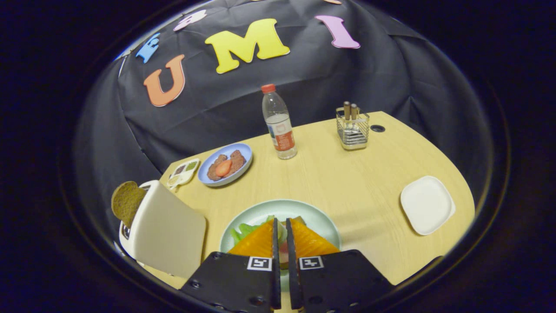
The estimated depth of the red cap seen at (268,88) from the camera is 29 centimeters.
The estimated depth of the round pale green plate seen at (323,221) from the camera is 20 centimeters.
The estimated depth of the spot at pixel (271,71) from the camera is 51 centimeters.
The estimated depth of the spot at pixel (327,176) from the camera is 31 centimeters.
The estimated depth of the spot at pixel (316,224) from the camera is 20 centimeters.
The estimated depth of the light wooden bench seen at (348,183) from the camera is 28 centimeters.
